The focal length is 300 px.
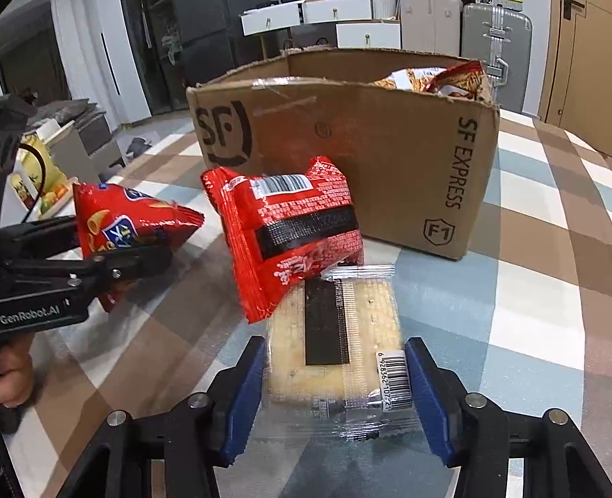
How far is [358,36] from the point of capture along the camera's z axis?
1253 millimetres

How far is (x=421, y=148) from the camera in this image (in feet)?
0.40

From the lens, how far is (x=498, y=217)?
0.18 meters

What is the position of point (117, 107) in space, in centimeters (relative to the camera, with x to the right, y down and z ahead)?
(-222.2, -166.7, 260.8)

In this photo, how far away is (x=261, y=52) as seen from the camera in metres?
1.71

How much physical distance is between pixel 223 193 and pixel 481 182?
4.52 inches

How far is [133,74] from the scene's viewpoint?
2.23m

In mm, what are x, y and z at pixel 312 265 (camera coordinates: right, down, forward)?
(3, 7, 119)

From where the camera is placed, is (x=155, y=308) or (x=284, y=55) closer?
(x=155, y=308)

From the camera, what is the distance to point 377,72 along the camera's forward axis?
0.24 m

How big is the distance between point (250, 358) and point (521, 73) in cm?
157.8

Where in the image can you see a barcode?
(282, 185)

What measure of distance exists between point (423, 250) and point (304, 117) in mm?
104

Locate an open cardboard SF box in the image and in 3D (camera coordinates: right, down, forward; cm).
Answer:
(370,157), at (3.2, -4.7, 14.2)

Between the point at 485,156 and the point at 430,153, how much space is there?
2.6cm

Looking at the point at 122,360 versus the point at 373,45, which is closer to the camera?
the point at 122,360

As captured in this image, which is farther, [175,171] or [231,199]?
[175,171]

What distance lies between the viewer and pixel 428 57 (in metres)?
0.20

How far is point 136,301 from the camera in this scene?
7.01 inches
